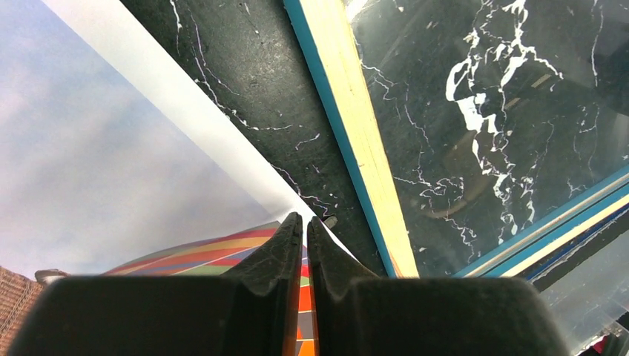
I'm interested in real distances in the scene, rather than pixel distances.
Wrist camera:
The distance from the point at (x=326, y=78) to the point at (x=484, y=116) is 12 centimeters.
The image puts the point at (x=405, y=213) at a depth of 21 centimeters.
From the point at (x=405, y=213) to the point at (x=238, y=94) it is 13 centimeters.
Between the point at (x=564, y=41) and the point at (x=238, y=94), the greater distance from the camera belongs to the point at (x=564, y=41).
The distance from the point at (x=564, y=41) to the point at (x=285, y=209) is 18 centimeters.
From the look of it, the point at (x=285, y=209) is 16 centimeters from the camera.
